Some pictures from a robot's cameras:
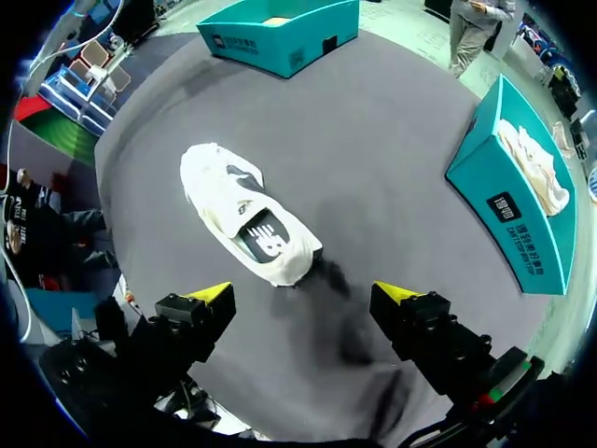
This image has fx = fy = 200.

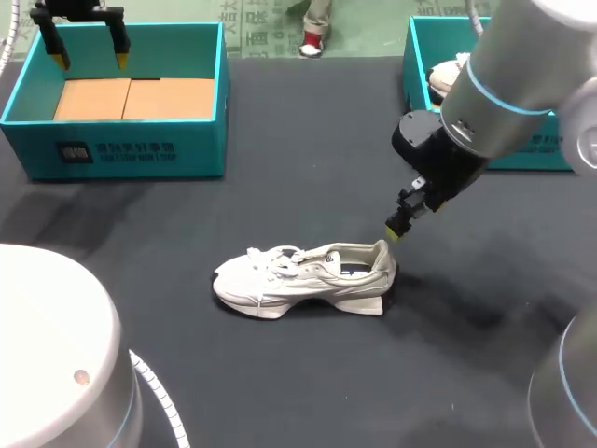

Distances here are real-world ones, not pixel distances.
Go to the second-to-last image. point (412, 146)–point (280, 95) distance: 279 mm
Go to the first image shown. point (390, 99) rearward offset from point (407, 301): 260 mm
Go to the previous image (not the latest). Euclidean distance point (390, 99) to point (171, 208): 497 mm
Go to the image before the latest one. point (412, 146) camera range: 301 mm
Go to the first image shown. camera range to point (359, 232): 283 mm
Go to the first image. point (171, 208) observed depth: 334 mm
